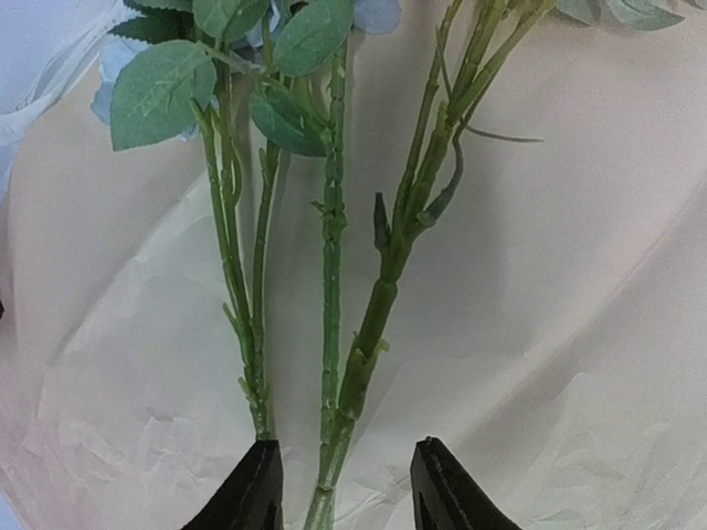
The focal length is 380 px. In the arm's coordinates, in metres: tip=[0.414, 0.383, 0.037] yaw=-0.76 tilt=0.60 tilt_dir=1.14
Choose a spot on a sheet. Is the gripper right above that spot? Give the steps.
Sheet: pixel (546, 336)
Spot straight below the gripper: (371, 422)
Offset right in the image ≈ 0.059 m
Offset up in the image ≈ 0.029 m
Image right, in the arm's axes = (cos(yaw), sin(yaw)) = (cos(-0.76), sin(-0.76)) = (0.725, -0.689)
Image up, in the arm's axes = (-sin(yaw), cos(yaw)) = (0.689, 0.725)
Move = offset right · image right + offset up · image up = 0.059 · (0.725, -0.689) + 0.029 · (0.689, 0.725) = (0.063, -0.020) m
New position = tip + move = (0.414, 0.383) + (0.063, -0.020) = (0.477, 0.363) m
Length of the move = √(0.063² + (-0.020)²) = 0.066 m
Lined up (within 0.02 m)? 0.066 ≥ 0.02, so no
